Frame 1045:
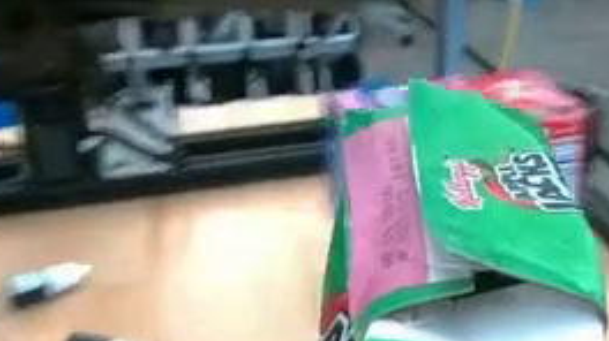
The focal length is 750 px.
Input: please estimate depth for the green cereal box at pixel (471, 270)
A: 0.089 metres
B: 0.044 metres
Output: A
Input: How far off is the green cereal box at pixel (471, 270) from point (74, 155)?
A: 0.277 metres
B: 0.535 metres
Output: B
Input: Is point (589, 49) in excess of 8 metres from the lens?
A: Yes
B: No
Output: B
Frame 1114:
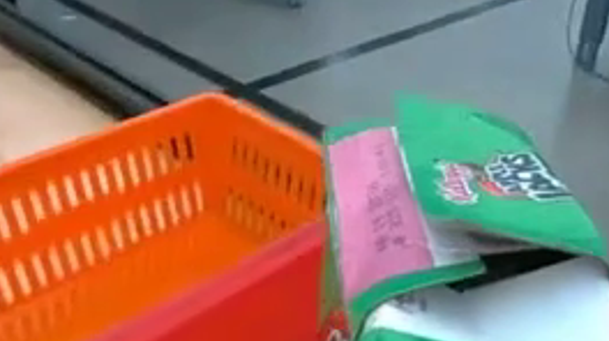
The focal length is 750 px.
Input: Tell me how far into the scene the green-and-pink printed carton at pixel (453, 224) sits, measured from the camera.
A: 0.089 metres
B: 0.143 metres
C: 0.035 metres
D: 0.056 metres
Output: A
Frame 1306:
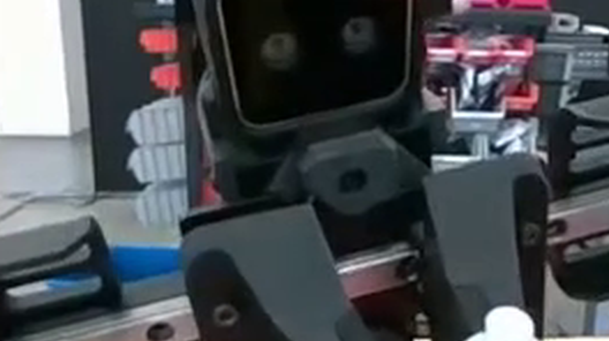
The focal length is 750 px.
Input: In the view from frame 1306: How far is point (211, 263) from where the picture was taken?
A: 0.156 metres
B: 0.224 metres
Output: A
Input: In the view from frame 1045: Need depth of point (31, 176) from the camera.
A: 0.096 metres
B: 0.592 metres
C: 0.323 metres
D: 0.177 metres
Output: B
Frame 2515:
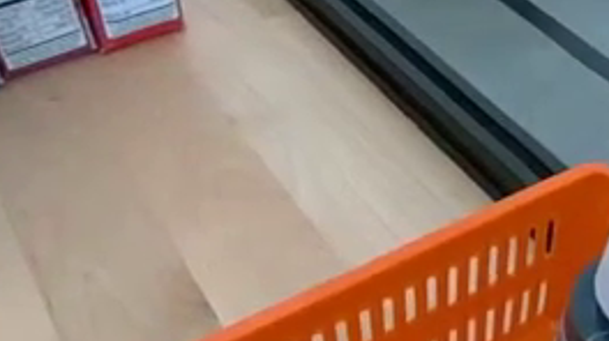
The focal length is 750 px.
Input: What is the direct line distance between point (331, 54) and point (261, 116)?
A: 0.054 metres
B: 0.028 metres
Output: A
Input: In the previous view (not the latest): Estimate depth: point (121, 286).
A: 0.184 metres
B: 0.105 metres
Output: A
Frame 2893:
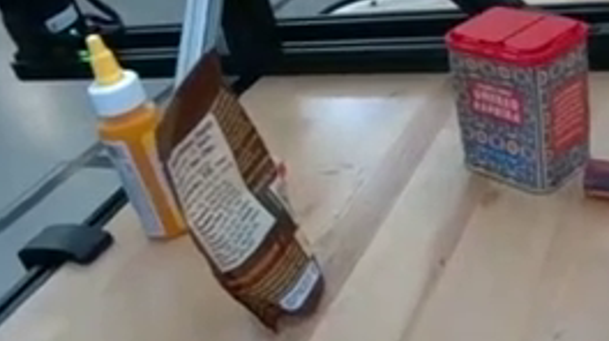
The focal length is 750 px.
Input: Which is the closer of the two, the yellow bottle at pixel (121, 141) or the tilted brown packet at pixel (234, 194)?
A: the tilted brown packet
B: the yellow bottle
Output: A
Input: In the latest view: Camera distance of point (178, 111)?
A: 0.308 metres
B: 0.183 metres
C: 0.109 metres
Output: A
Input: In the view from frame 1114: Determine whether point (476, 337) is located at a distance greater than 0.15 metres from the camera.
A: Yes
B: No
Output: B
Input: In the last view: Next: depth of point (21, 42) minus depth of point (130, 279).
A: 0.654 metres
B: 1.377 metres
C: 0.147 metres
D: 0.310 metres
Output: D
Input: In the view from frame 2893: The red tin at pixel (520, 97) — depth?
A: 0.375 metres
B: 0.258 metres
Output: A
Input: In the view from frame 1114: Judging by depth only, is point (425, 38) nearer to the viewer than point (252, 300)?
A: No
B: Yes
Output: A
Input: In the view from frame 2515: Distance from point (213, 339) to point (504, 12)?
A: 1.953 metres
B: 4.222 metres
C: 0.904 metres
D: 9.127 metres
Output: A
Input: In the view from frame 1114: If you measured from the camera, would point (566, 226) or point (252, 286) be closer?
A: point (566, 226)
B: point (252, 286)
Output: A
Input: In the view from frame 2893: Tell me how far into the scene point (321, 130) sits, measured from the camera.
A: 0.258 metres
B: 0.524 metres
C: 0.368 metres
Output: B
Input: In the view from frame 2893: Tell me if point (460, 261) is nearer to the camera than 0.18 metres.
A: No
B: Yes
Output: A
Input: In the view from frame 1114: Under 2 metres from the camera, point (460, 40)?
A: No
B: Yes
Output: A
